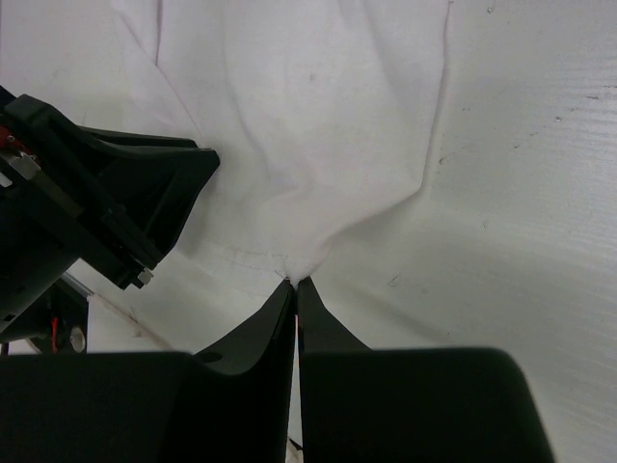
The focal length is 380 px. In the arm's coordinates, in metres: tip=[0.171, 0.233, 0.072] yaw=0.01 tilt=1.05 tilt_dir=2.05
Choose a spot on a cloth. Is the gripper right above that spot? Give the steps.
Cloth: at (311, 95)
Where the gripper would land: (368, 273)
Offset right in the image ≈ -0.030 m
Offset up in the image ≈ 0.096 m
Image right, in the arm's axes = (cos(yaw), sin(yaw)) = (cos(0.01), sin(0.01)) = (1.000, 0.010)
Image up, in the arm's axes = (-sin(yaw), cos(yaw)) = (-0.010, 1.000)
Move = offset right · image right + offset up · image up = -0.030 · (1.000, 0.010) + 0.096 · (-0.010, 1.000) = (-0.031, 0.096) m
Goal = tip + move = (0.171, 0.233) + (-0.031, 0.096) = (0.140, 0.329) m
Distance to move = √((-0.031)² + 0.096²) = 0.101 m
Lined up (within 0.02 m)? 0.101 ≥ 0.02, so no
